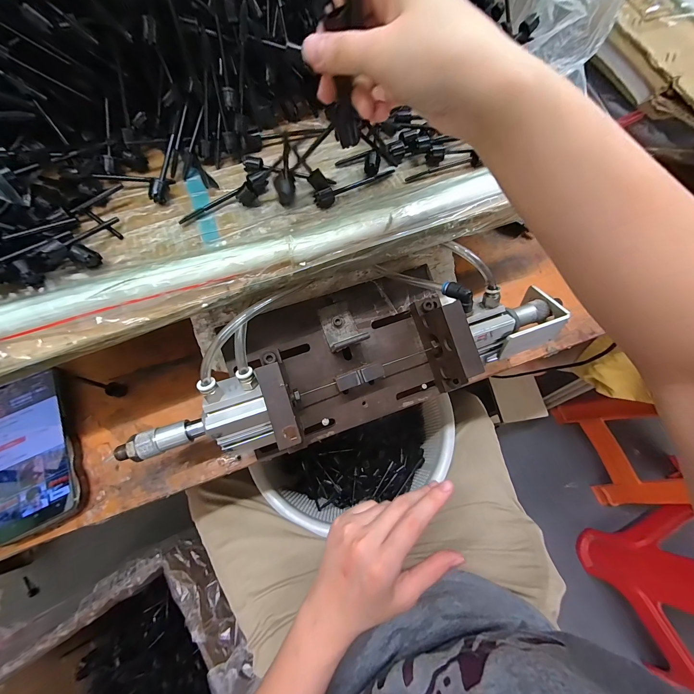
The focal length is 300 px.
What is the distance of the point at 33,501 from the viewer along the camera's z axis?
290 millimetres

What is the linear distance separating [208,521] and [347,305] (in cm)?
38.9

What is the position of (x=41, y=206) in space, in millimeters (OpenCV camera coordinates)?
(-257, -118, 250)

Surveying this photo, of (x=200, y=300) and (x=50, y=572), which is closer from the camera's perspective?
(x=200, y=300)

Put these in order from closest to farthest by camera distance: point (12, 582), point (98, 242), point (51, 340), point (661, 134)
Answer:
1. point (51, 340)
2. point (98, 242)
3. point (661, 134)
4. point (12, 582)

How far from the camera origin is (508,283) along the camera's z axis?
0.410 meters

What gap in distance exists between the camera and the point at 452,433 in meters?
0.510

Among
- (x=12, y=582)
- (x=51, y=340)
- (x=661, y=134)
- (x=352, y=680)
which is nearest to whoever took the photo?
(x=51, y=340)

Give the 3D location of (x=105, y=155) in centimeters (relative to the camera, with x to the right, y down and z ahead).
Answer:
(-21.7, -17.2, 26.7)

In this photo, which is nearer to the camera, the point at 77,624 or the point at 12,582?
the point at 77,624

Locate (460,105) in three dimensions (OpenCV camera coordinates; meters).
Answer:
(0.063, -0.134, 0.164)

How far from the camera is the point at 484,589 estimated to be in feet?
1.124

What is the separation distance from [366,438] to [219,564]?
11.05 inches

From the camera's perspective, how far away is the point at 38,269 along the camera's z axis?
8.90 inches

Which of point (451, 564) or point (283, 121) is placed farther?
point (283, 121)

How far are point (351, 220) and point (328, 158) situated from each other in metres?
0.100

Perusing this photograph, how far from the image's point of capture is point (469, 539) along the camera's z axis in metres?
0.430

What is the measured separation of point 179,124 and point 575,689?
1.633 feet

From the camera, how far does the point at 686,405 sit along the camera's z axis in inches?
6.89

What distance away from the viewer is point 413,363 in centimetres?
33.7

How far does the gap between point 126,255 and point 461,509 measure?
1.752 ft

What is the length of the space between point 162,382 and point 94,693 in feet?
2.218

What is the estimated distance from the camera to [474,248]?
0.431 m
